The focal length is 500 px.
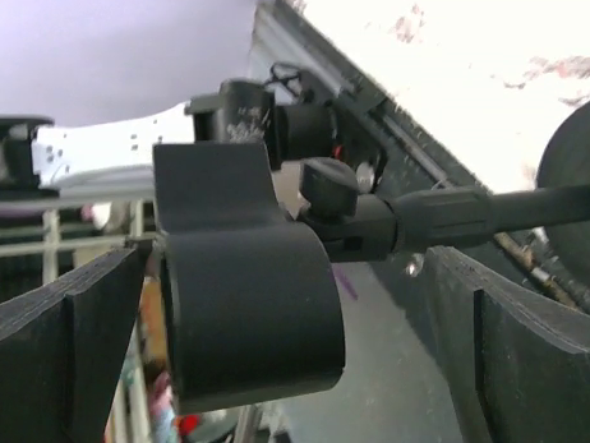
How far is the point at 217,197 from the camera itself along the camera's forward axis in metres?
0.161

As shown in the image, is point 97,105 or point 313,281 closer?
point 313,281

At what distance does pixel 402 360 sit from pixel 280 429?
38.3 centimetres

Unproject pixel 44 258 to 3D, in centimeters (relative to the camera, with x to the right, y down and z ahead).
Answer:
(-122.5, 17.9, 246.4)

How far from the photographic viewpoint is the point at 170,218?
0.500ft

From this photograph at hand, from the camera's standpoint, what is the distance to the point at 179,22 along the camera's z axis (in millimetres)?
688

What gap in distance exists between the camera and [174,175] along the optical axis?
163mm

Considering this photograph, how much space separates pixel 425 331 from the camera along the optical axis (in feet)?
1.386

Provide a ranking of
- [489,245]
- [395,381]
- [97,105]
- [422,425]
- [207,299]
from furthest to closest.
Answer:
[97,105], [395,381], [422,425], [489,245], [207,299]

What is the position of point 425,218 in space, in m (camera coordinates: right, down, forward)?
(0.049, -0.001, 0.188)

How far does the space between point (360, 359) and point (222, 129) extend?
0.904 feet

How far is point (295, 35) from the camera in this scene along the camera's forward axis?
24.08 inches

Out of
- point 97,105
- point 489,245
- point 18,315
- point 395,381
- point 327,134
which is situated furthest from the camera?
point 97,105

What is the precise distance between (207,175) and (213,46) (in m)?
0.620

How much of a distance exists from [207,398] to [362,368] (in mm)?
437

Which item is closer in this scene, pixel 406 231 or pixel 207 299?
pixel 207 299

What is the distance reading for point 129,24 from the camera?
668 millimetres

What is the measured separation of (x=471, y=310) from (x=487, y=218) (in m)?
0.096

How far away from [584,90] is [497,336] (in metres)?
0.230

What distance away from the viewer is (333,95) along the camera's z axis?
0.531 metres

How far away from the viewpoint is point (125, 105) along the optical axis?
0.741 metres

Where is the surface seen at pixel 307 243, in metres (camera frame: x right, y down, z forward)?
(0.003, 0.006, 0.133)

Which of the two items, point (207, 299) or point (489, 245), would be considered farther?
point (489, 245)
